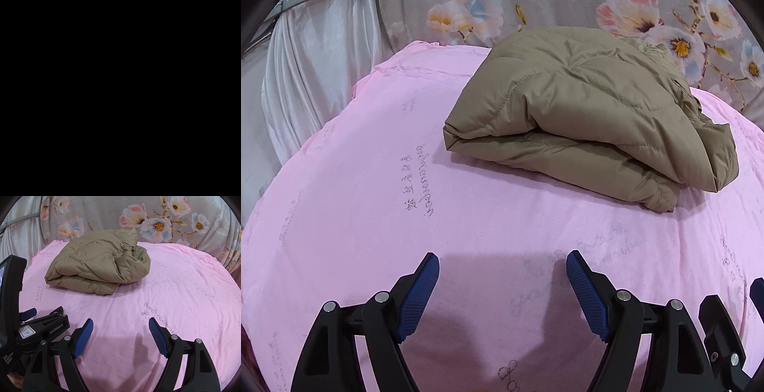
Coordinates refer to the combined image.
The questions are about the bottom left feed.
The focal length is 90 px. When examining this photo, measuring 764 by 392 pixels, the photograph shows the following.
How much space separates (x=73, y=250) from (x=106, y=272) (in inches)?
5.34

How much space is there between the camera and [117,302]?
193 mm

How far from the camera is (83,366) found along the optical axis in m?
0.096

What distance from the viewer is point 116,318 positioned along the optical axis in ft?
0.532

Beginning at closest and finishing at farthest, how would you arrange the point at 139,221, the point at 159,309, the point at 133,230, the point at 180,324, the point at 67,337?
the point at 67,337 < the point at 180,324 < the point at 159,309 < the point at 133,230 < the point at 139,221

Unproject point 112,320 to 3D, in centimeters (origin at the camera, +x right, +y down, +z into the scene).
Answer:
(-1.5, 4.7, 15.9)

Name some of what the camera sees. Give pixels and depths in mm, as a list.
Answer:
- grey floral curtain (158, 218): 399 mm

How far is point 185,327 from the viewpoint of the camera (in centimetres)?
13.8

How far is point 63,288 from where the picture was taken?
0.233 metres

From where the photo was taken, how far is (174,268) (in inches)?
12.50

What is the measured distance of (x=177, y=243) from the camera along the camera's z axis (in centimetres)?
49.0

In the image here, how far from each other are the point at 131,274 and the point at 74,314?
0.139 metres

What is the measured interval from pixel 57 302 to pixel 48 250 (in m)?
0.563

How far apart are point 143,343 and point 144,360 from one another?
0.093ft

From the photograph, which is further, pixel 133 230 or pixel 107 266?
pixel 133 230

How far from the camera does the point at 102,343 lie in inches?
5.00

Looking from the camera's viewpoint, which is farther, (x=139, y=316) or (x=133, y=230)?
(x=133, y=230)

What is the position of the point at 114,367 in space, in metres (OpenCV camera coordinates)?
(-0.008, 0.101, 0.099)
